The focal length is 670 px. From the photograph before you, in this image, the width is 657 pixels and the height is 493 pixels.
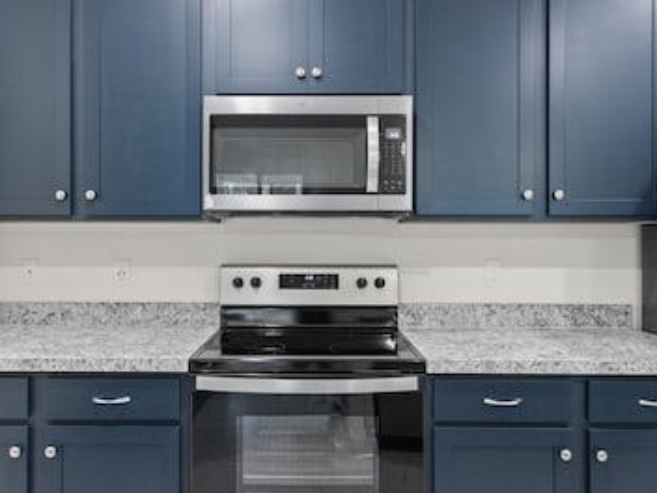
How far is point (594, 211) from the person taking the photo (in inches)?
102

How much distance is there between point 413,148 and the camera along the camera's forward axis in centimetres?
257

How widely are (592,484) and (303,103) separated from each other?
166 centimetres

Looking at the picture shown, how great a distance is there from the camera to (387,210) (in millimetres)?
2506

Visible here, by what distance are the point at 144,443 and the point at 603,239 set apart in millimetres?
2061

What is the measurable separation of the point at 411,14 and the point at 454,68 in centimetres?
26

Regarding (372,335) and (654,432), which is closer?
(654,432)

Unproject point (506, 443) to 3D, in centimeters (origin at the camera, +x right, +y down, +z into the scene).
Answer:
(59, 65, 223)

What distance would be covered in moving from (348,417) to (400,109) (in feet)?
3.72

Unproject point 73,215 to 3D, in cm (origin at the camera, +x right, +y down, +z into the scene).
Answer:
(-99, -12, 261)

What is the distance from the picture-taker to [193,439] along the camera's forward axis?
220cm

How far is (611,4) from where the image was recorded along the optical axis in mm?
2565

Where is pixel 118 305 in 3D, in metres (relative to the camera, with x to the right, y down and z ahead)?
(-0.92, 0.26, 2.93)

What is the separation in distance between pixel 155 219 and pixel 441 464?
4.57 feet

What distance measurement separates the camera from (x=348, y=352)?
2433 millimetres

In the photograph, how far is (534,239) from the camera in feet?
9.68

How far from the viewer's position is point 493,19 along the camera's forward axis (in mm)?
2579

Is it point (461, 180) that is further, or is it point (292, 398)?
point (461, 180)

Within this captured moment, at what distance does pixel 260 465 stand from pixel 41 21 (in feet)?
6.10

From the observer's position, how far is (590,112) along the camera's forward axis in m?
2.57
